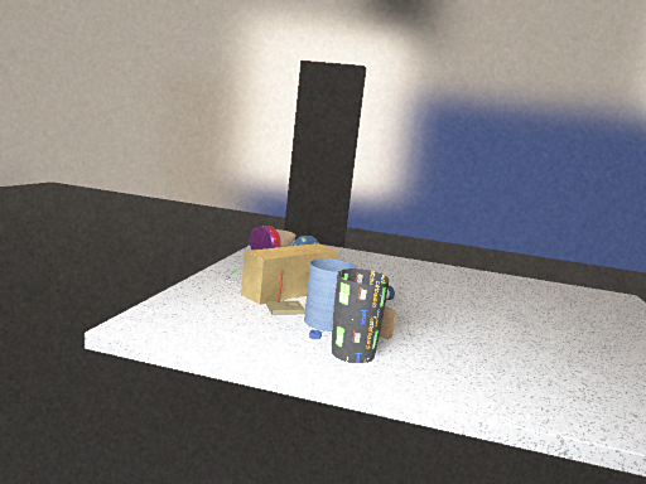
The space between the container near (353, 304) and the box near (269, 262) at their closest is 203 mm.
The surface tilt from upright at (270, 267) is 0 deg.
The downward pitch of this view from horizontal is 13 deg.
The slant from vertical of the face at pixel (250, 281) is 0 deg.
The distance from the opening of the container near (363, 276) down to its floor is 121 mm.
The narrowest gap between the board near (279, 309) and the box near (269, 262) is 8 mm.
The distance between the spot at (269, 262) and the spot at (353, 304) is 265 mm.
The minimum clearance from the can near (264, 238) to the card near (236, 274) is 124 mm.
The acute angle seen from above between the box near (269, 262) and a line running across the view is 43 deg.
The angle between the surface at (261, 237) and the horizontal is 89 deg.
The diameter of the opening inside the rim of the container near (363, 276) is 78 mm.
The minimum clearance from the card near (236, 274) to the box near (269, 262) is 77 mm.
